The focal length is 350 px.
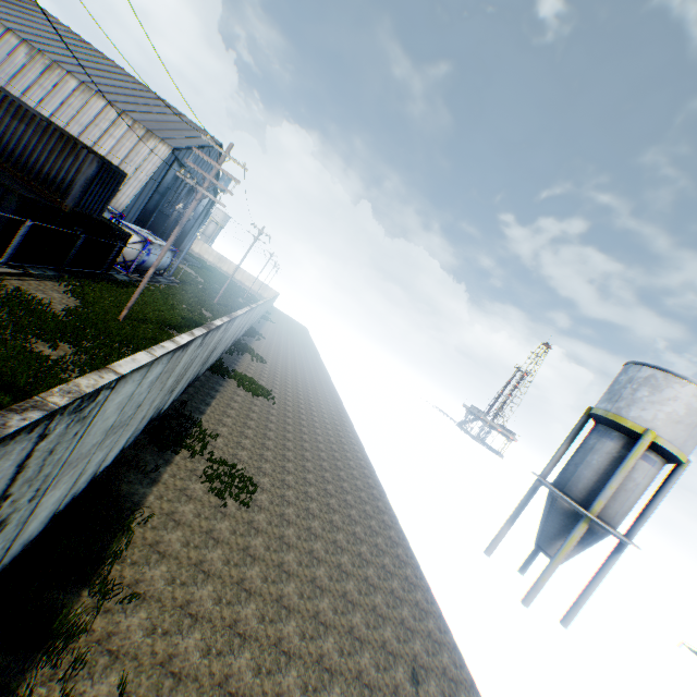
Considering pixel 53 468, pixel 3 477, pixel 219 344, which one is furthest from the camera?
pixel 219 344

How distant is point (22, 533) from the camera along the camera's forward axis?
15.2ft

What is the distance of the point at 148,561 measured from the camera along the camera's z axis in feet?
22.2

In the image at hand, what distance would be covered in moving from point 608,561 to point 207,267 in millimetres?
72297

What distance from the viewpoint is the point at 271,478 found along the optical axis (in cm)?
1239

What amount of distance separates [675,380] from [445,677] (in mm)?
15864

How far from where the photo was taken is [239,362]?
2334 centimetres

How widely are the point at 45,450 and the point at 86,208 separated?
59.8 feet

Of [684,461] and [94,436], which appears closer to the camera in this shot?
[94,436]

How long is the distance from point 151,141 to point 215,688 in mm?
46440

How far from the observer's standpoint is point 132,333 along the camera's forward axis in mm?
15914

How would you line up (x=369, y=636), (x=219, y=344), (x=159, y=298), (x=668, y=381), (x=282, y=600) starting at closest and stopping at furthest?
(x=282, y=600) < (x=369, y=636) < (x=219, y=344) < (x=668, y=381) < (x=159, y=298)

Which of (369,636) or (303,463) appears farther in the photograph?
(303,463)

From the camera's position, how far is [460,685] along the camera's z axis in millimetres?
8898

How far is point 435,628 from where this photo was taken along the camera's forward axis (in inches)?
408

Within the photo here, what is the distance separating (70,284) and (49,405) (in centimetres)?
1760

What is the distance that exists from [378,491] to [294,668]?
11.3 m

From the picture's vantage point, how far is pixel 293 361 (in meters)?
36.3

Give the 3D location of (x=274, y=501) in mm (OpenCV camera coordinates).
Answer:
(-2370, 4933, 11234)

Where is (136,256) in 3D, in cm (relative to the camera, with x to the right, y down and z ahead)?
(-1568, -681, 2580)

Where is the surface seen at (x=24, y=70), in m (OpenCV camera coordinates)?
(-31.99, -27.47, 34.41)

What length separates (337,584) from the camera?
9.50 meters
